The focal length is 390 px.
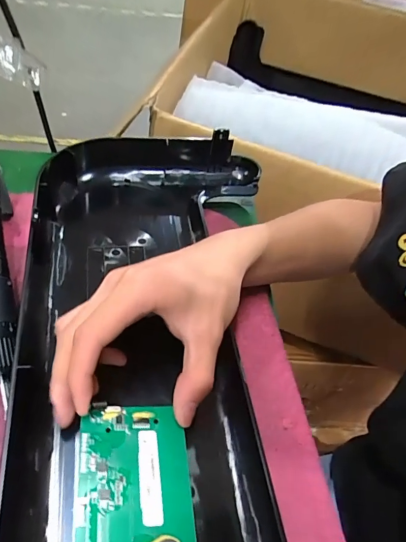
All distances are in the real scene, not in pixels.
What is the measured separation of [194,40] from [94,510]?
797 mm

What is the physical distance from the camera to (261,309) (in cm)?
32.2

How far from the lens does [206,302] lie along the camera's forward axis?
235 mm

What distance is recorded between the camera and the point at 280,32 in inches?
37.63

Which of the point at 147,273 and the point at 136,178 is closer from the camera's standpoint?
the point at 147,273

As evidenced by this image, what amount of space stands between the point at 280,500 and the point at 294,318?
373 mm

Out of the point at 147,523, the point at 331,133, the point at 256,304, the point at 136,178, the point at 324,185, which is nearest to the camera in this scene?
the point at 147,523

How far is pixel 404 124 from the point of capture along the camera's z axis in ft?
1.88

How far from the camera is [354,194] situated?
1.565 feet

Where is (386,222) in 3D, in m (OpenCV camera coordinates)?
(0.155, -0.037, 0.361)

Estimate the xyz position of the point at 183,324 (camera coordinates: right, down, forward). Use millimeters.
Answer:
(-12, 33, 228)

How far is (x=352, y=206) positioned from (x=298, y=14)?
705mm

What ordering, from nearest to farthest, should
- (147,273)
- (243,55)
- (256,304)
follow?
(147,273), (256,304), (243,55)

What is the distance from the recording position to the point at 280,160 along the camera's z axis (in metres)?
0.47

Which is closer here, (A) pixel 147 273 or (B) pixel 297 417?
(A) pixel 147 273

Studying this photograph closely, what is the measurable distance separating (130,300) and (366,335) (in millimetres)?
480

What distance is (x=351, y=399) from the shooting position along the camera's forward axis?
0.73 m

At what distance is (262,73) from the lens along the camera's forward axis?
0.90 m

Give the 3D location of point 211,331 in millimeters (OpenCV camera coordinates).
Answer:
(4, 38, 233)

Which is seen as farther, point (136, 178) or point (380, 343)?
point (380, 343)

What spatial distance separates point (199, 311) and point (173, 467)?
0.09m

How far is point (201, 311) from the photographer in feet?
0.76

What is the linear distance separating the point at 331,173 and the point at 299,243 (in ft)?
0.58
